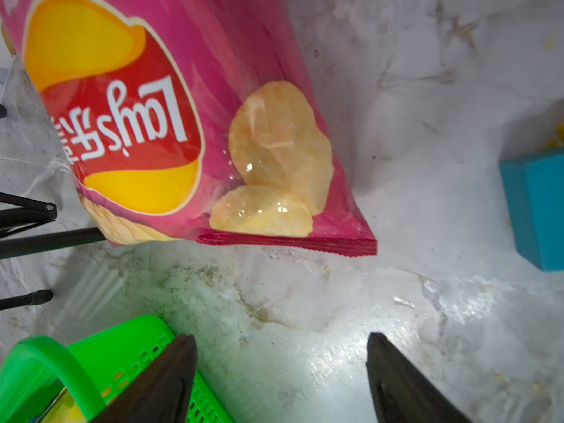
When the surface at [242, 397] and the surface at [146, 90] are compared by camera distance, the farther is the surface at [242, 397].
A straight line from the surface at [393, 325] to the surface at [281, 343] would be 94 mm long.
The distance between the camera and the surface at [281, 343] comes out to 207 mm.
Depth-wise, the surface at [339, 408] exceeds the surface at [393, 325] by 29 mm.
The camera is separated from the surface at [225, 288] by 218 mm.
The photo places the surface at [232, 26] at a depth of 83 mm.
